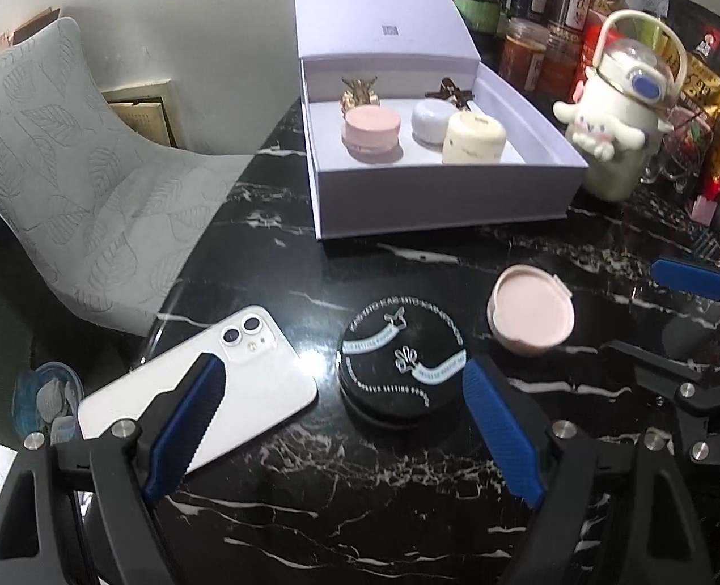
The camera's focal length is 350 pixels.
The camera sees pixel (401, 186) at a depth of 21.8 cm.
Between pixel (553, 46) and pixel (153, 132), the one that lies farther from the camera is pixel (153, 132).
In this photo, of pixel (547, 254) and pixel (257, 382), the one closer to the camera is pixel (257, 382).
